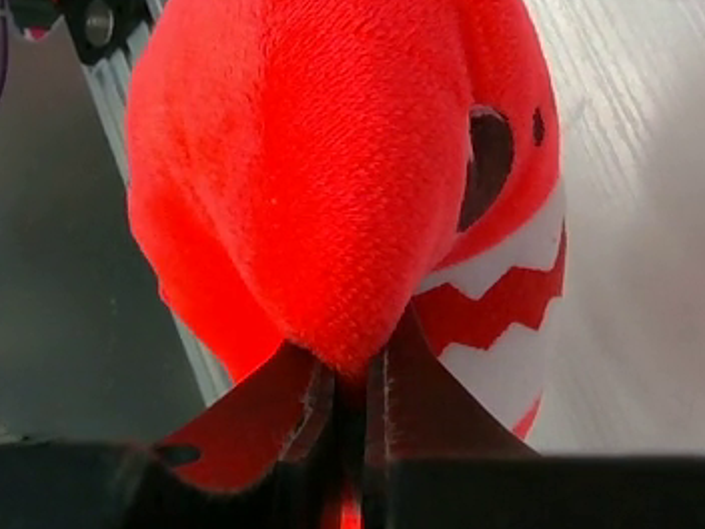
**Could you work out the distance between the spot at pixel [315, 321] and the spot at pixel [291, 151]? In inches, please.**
0.9 inches.

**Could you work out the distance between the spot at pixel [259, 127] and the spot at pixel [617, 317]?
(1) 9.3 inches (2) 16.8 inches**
(1)

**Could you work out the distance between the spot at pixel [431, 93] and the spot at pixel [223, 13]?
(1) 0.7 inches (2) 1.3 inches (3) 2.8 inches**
(2)

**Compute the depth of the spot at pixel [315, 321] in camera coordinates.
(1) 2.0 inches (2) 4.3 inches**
(2)

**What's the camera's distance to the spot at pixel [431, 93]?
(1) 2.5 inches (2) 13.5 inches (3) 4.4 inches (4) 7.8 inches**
(3)

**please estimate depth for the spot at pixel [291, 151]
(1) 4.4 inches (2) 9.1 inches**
(1)

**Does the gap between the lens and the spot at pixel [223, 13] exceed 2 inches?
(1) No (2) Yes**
(2)

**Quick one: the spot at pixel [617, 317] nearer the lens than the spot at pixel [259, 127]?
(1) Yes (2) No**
(2)

